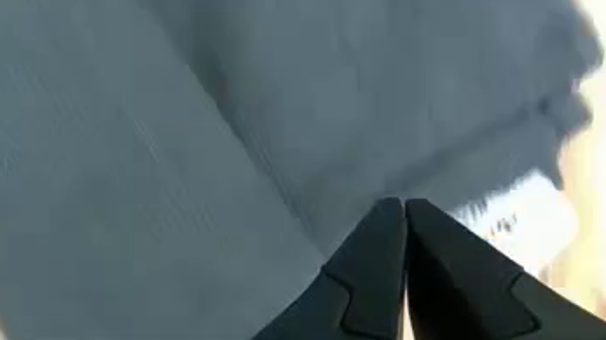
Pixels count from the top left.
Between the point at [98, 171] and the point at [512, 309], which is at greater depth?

the point at [98, 171]

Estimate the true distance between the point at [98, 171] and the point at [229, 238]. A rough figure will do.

44 mm

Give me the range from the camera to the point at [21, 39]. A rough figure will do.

176 mm

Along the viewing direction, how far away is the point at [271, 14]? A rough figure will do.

179 mm

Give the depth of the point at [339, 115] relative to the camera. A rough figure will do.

182 mm

